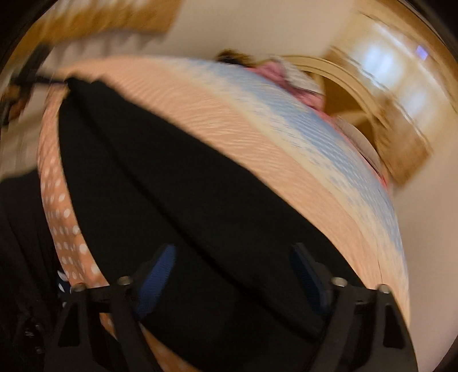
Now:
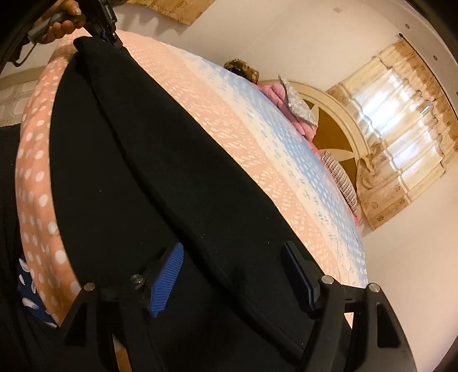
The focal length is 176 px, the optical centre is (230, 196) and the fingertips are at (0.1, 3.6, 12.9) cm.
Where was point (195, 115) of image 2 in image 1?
[183, 116]
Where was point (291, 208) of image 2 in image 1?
[301, 183]
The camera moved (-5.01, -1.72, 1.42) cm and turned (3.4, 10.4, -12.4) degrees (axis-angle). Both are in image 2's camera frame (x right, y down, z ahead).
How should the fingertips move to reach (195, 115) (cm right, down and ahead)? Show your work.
In image 1: (183, 116)
Lens distortion: large, but it has little effect on this depth
Without the rotation = (183, 116) rotated by (-3.4, -10.4, 12.4) degrees = (167, 112)
Disparity in x = 167 − 195 = -28 px
Pixels from centre = 167 − 230 = -63 px
Depth = (focal length × move right − pixels from centre × move ahead) ÷ disparity = (176 × (-5.01) − (-63) × 1.42) ÷ (-28) = (-881.76 − (-89.46)) ÷ (-28) = -792.3 ÷ (-28) = 28.3 cm
Right of the camera ≈ -6.3 cm
Down from the camera ≈ -14.5 cm
Offset = (right, down, depth) − fingertips = (-6.3, -14.5, 28.3) − (0.1, 3.6, 12.9) = (-6.4, -18.1, 15.4) cm
Between the fingers? no
